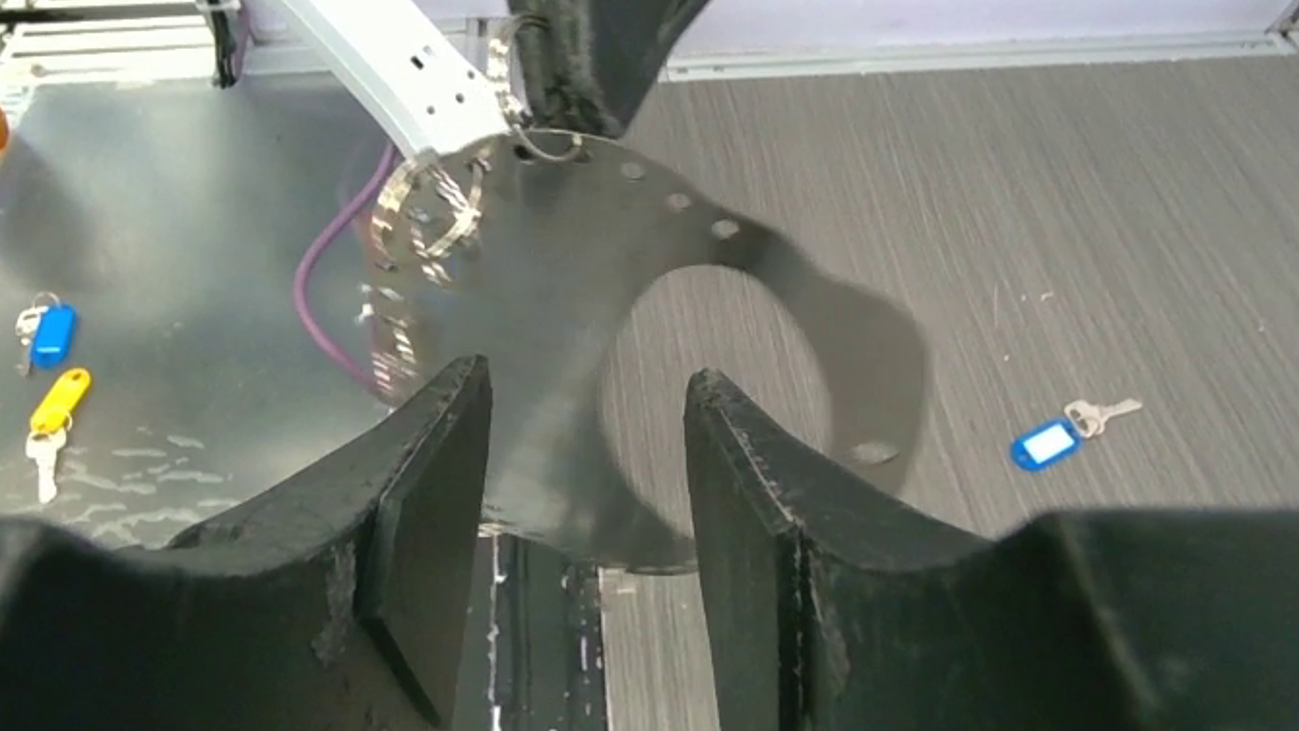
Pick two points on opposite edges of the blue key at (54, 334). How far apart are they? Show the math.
Real size: about 4.5 cm
Opposite edges: (44, 366), (64, 306)
Size in pixels = sqrt((64 - 44)^2 + (366 - 306)^2) = 63 px
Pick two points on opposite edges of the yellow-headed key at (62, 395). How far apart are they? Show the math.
Real size: about 4.5 cm
Opposite edges: (44, 434), (76, 369)
Size in pixels = sqrt((76 - 44)^2 + (434 - 369)^2) = 72 px
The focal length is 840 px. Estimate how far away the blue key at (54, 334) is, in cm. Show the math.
Depth = focal length * real size / size in pixels = 840 * 4.5 / 63 = 60.0 cm
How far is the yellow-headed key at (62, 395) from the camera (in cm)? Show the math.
Depth = focal length * real size / size in pixels = 840 * 4.5 / 72 = 52.5 cm
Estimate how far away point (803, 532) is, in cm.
7.5
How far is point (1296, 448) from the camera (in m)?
0.53
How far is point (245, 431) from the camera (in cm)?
53.6
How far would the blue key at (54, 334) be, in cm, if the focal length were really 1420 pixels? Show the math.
Depth = focal length * real size / size in pixels = 1420 * 4.5 / 63 = 101.4 cm
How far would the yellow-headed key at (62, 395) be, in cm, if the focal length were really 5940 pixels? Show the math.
Depth = focal length * real size / size in pixels = 5940 * 4.5 / 72 = 371.2 cm
